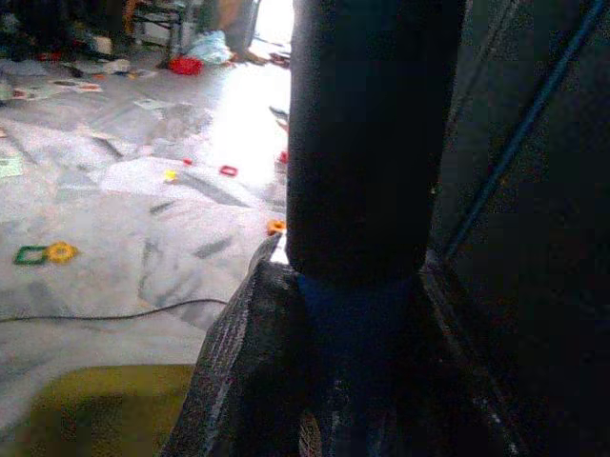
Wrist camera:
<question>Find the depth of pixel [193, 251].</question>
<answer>about 1240 mm</answer>
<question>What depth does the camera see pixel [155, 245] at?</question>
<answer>about 1225 mm</answer>
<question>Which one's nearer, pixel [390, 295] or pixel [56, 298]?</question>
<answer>pixel [390, 295]</answer>
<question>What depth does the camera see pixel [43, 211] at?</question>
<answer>about 1228 mm</answer>
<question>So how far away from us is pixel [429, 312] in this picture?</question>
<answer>about 63 mm</answer>
